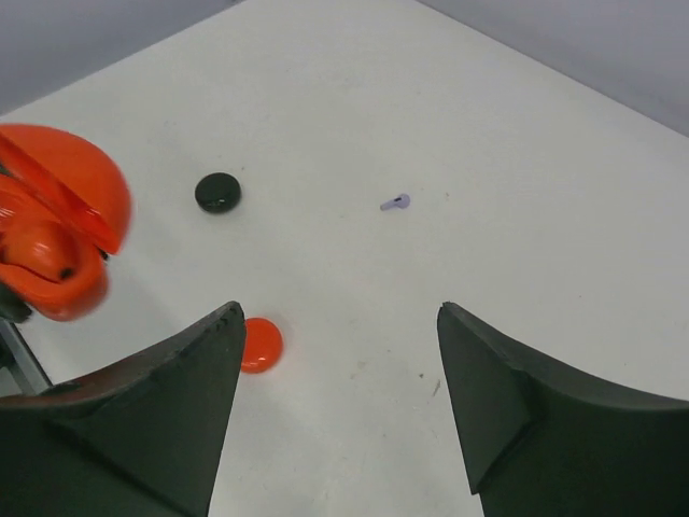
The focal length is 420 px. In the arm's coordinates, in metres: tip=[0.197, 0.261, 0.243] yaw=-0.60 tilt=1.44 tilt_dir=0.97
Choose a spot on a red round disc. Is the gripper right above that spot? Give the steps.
Red round disc: pixel (262, 347)
Spot straight below the gripper: (346, 429)
Error right in the picture ≈ -0.072 m
Error up in the picture ≈ 0.063 m
Picture right, in the arm's axes = (cos(yaw), sin(yaw)) = (cos(-0.60), sin(-0.60)) = (0.825, -0.565)
Picture up, in the arm's axes = (-sin(yaw), cos(yaw)) = (0.565, 0.825)
Move = error right × picture right + error up × picture up = -0.072 × (0.825, -0.565) + 0.063 × (0.565, 0.825) = (-0.024, 0.093) m
New position = tip + move = (0.197, 0.261) + (-0.024, 0.093) = (0.173, 0.354) m
Distance to move = √((-0.024)² + 0.093²) = 0.096 m
Lined up (within 0.02 m)? 0.096 ≥ 0.02, so no
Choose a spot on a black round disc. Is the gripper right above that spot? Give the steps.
Black round disc: pixel (219, 191)
Spot straight below the gripper: (346, 429)
Error right in the picture ≈ -0.136 m
Error up in the picture ≈ 0.236 m
Picture right, in the arm's axes = (cos(yaw), sin(yaw)) = (cos(-0.60), sin(-0.60)) = (0.825, -0.565)
Picture up, in the arm's axes = (-sin(yaw), cos(yaw)) = (0.565, 0.825)
Move = error right × picture right + error up × picture up = -0.136 × (0.825, -0.565) + 0.236 × (0.565, 0.825) = (0.021, 0.272) m
New position = tip + move = (0.197, 0.261) + (0.021, 0.272) = (0.218, 0.533) m
Distance to move = √(0.021² + 0.272²) = 0.273 m
Lined up (within 0.02 m)? 0.273 ≥ 0.02, so no
